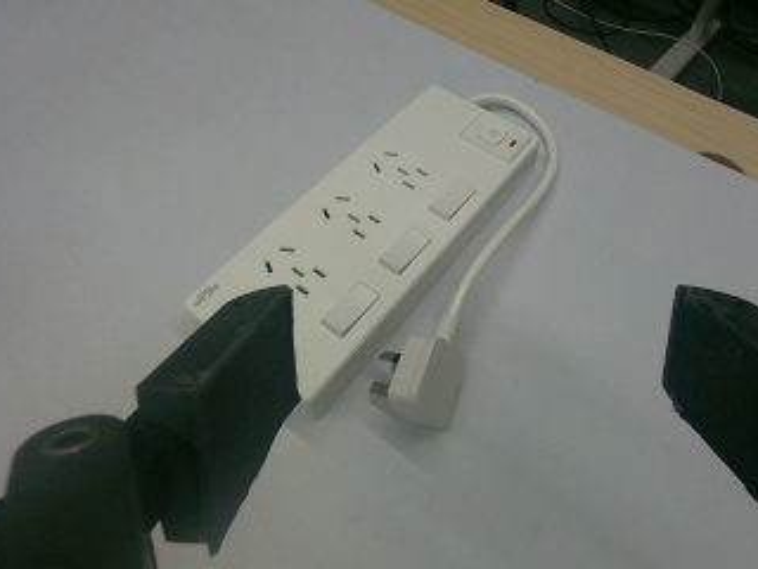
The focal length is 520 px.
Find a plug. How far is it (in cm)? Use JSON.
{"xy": [418, 397], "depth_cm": 22.1}
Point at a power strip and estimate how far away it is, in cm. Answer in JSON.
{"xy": [368, 238], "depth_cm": 27.6}
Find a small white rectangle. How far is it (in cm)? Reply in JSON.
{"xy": [413, 240], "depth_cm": 27.5}
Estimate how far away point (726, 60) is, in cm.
148.2
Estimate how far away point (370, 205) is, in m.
0.29
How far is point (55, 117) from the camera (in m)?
0.35
